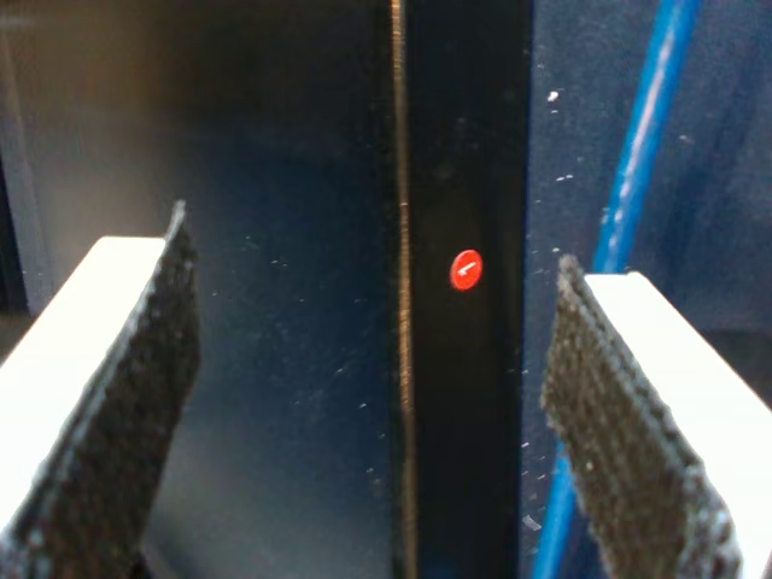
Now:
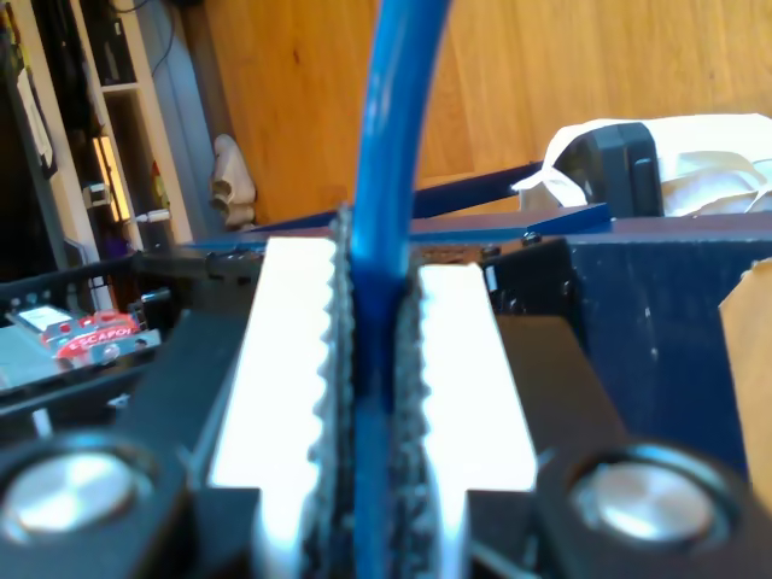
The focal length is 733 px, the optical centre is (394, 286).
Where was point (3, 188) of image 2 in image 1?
out of view
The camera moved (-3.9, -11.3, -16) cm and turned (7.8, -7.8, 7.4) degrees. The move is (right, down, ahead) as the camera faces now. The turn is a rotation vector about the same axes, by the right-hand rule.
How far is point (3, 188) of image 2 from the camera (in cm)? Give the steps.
Same point in image 1: out of view, so can't triangulate
Depth by eye ≈ 222.7 cm
